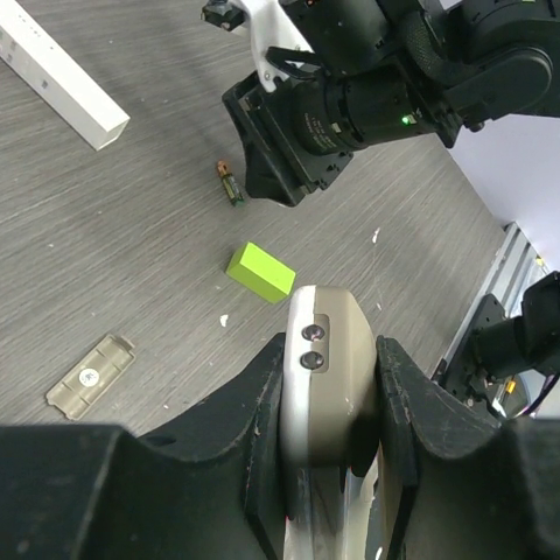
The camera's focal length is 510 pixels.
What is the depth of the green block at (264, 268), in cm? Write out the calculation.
Real size: about 3.2 cm
Endpoints: (251, 289), (273, 257)
Size in the image = sqrt((273 - 251)^2 + (289 - 257)^2) = 39 px
Distance = focal length * real size / size in the image = 510 * 3.2 / 39 = 41.8 cm
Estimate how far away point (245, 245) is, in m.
0.41
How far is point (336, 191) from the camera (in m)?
0.56
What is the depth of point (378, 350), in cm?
12.7
